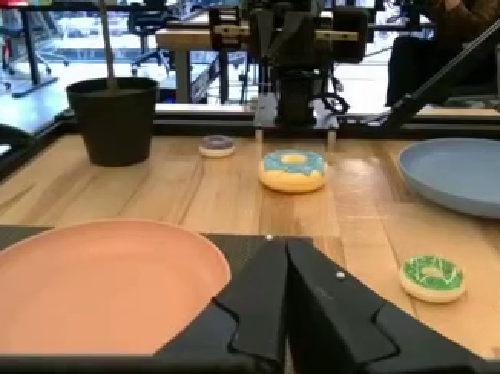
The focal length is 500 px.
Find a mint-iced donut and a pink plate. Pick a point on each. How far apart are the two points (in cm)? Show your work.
Mint-iced donut: at (431, 278), depth ≈ 38.1 cm
Pink plate: at (94, 288), depth ≈ 38.7 cm
Offset across the image ≈ 26.1 cm
Depth offset = 38.7 − 38.1 = 0.6 cm
Total distance = √(offset across the image² + depth offset²) = √(26.1² + 0.6²) = 26.1 cm
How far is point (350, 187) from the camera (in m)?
0.579
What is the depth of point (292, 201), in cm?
54.4
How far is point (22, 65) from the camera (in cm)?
463.4
